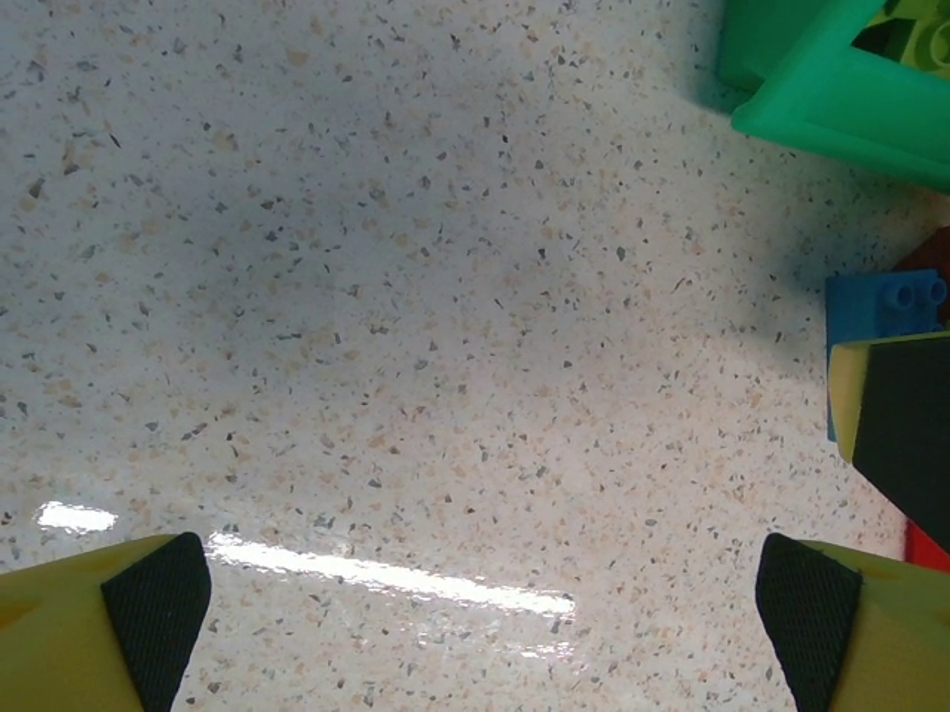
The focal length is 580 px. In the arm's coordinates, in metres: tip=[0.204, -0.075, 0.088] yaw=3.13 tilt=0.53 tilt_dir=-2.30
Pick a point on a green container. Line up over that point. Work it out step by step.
Green container: at (836, 100)
Going straight down, the gripper lands at: (387, 452)
Gap right in the picture ≈ 0.119 m
Gap up in the picture ≈ 0.098 m
Picture right, in the arm's axes = (cos(yaw), sin(yaw)) = (cos(3.13), sin(3.13)) = (-1.000, 0.012)
Picture up, in the arm's axes = (-sin(yaw), cos(yaw)) = (-0.012, -1.000)
Move = gap right × picture right + gap up × picture up = 0.119 × (-1.000, 0.012) + 0.098 × (-0.012, -1.000) = (-0.120, -0.097) m
Target = tip + move = (0.204, -0.075) + (-0.120, -0.097) = (0.084, -0.172) m
Distance to move = √((-0.120)² + (-0.097)²) = 0.154 m
Lined up already (within 0.02 m)? 0.154 ≥ 0.02, so no
